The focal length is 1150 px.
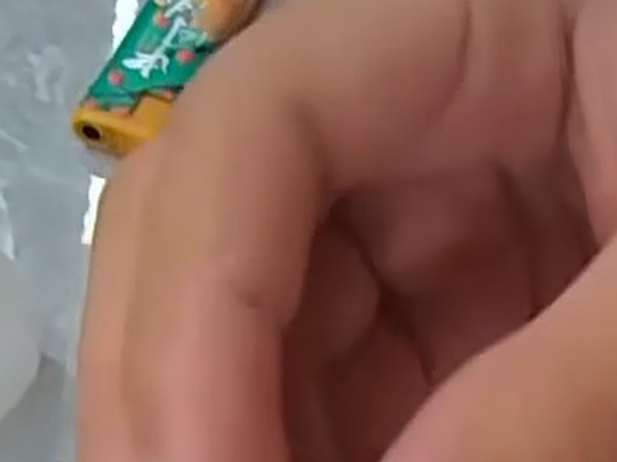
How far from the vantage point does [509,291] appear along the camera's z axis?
140 millimetres

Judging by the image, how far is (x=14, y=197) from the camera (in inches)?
9.42

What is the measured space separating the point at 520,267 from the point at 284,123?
1.91 inches

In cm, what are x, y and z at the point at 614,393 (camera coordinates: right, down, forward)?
(2.5, 1.3, 9.8)

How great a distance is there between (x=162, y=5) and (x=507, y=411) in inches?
7.11

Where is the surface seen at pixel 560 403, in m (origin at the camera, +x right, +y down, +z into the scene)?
(0.021, 0.014, 0.098)

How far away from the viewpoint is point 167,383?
0.305 feet

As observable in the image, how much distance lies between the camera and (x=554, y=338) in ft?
0.339

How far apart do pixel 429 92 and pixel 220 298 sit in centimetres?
3.2

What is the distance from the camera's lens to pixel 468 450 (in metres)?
0.098

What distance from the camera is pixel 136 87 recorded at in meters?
0.244

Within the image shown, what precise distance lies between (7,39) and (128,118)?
4.8 cm

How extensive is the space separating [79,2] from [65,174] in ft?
0.167

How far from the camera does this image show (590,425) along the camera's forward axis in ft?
0.319

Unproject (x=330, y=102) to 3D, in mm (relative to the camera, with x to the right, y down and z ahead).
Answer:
(2, -12, 106)

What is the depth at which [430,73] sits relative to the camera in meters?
0.112

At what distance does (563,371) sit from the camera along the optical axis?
100 mm
